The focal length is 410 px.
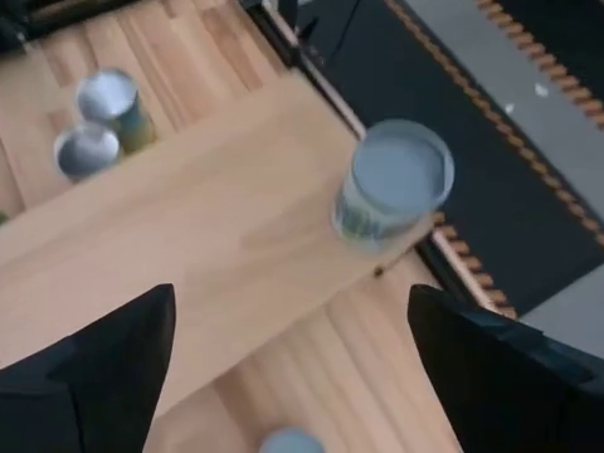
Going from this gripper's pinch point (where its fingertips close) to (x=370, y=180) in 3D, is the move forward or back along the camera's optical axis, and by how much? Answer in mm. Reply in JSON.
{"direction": "forward", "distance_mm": 164}

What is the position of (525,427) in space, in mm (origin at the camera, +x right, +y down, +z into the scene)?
(37, 33, 71)

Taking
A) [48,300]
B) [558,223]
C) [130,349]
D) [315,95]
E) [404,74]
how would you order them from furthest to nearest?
1. [404,74]
2. [558,223]
3. [315,95]
4. [48,300]
5. [130,349]

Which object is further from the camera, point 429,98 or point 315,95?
point 429,98

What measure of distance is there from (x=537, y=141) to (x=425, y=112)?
17.75 inches

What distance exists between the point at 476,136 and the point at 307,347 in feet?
4.798

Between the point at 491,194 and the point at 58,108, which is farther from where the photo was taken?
the point at 491,194

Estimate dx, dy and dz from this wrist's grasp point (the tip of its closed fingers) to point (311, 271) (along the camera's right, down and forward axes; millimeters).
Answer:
(8, 16, 217)

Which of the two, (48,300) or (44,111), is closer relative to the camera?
(48,300)

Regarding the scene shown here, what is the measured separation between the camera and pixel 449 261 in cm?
48.7

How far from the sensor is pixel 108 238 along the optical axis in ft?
1.036

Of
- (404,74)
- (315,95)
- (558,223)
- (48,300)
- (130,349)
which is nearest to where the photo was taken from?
(130,349)

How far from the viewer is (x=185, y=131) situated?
1.185 ft

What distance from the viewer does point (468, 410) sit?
86 millimetres

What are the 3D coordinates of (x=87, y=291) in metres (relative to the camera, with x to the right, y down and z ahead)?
(-0.166, 0.050, 0.299)

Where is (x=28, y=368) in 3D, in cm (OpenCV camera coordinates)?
(-4.2, 2.2, 5.8)

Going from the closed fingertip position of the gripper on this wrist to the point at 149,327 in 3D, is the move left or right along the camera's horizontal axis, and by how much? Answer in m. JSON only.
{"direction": "left", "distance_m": 0.030}

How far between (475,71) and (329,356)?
1.714 m

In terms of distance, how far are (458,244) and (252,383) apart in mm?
1211

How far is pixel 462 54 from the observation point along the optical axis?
1828 millimetres

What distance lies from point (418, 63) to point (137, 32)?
1.445 metres

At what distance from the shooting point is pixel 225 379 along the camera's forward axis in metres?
0.421

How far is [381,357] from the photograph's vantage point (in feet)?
1.481

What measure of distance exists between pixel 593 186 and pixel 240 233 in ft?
5.750

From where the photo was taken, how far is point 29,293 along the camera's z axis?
292 millimetres

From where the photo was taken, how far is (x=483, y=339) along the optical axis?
0.081 metres

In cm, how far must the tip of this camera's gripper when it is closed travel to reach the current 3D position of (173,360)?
21.8
